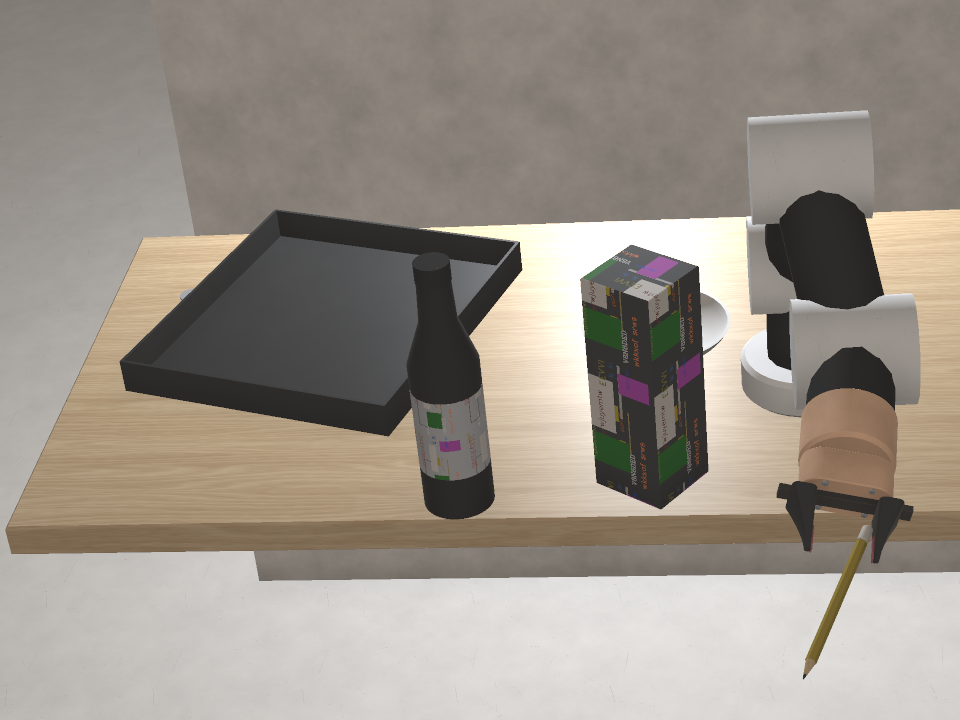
Q1. Does the tray at pixel (314, 320) lie farther from the camera than the bottle at pixel (447, 399)?
A1. Yes.

Q2. Is the separation between the pencil at pixel (837, 599) and the camera under 3 m?
A2. Yes.

Q3. What's the camera depth reading for the box at pixel (646, 374)? In meters, please. A rough figure will do. Tell me briefly.
A3. Looks like 1.7 m.

Q4. What's the range from the camera to the point at (494, 166)? In meters, please. A rough figure will do. Tell me briefly.
A4. Approximately 2.5 m.

Q5. Measure how far the pencil at pixel (837, 599) and the bottle at pixel (447, 399) are from each other. In meters, please. A rough figure will do. Tell me briefly.
A5. They're about 0.4 m apart.

Q6. Camera distance of the point at (793, 189)? In meters, please. A rough figure will do. Tell me briefly.
A6. Estimated at 1.7 m.

Q7. Compared with the point at (541, 1), is the point at (78, 354) closer to the camera?
A7. No.

Q8. If I drew a straight line from the point at (541, 1) to the tray at pixel (314, 320), how long would it be? In meters, please. A rough figure will do. Tell me briefly.
A8. Close to 0.5 m.

